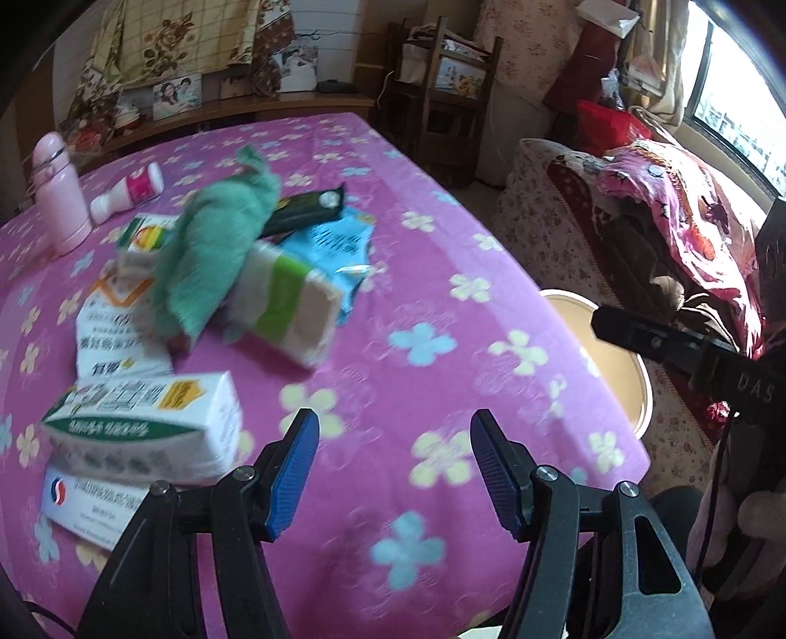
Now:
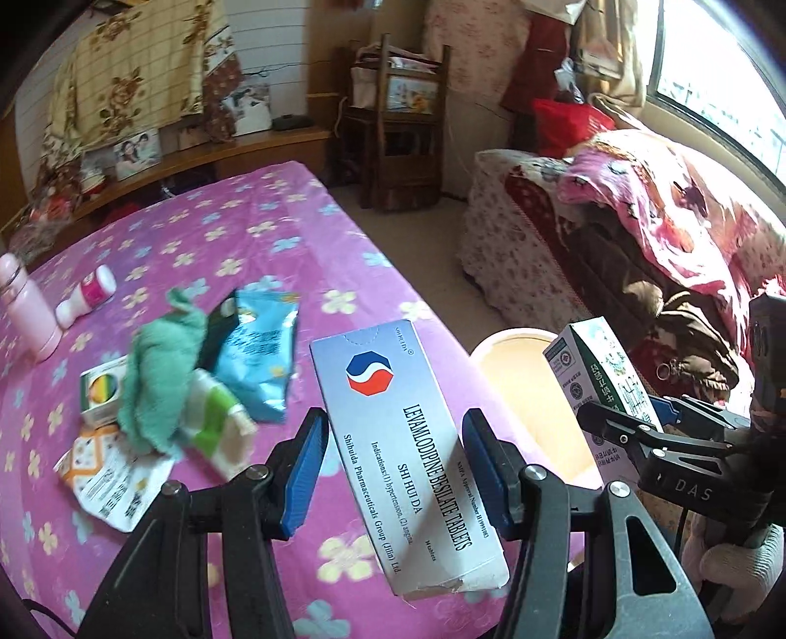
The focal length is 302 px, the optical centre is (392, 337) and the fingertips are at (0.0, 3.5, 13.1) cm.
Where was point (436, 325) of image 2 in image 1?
[507, 258]
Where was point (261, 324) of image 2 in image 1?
[335, 227]
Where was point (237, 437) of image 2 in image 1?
[321, 307]
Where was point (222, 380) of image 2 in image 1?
[293, 252]
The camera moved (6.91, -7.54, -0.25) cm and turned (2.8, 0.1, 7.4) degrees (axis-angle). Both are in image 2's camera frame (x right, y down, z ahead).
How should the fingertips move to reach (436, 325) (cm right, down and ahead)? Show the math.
Match in image 1: (507, 258)
Lens distortion: too large to triangulate
Estimated depth ~ 31.2 cm
Right of the camera = (x - centre x) * depth / focal length = (436 - 392) * 31.2 / 302 = 4.5 cm
Down from the camera = (y - centre y) * depth / focal length = (325 - 337) * 31.2 / 302 = -1.2 cm
From the fingertips = (right, down, depth) - fingertips = (4.5, -1.2, 31.2) - (0.0, 3.5, 13.1) = (4.5, -4.7, 18.1) cm
Between the fingers? no
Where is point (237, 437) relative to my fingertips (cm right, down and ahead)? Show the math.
Match in image 1: (321, 307)
Lens distortion: too large to triangulate
Estimated depth ~ 17.9 cm
Right of the camera ~ -10.6 cm
Down from the camera ~ 6.8 cm
From the fingertips = (right, down, depth) - fingertips = (-10.6, 6.8, 17.9) - (0.0, 3.5, 13.1) = (-10.6, 3.3, 4.8) cm
Between the fingers? no
